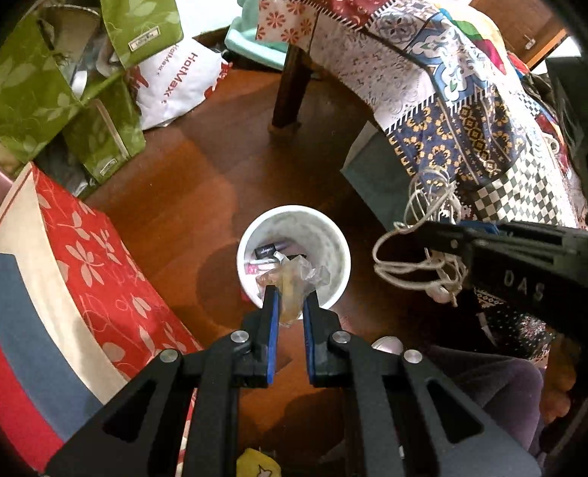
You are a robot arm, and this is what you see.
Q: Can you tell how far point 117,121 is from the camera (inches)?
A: 15.3
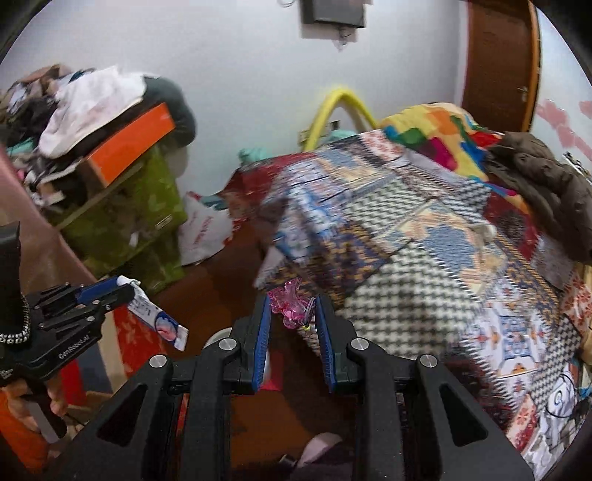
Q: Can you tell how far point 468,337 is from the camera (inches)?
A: 10.1
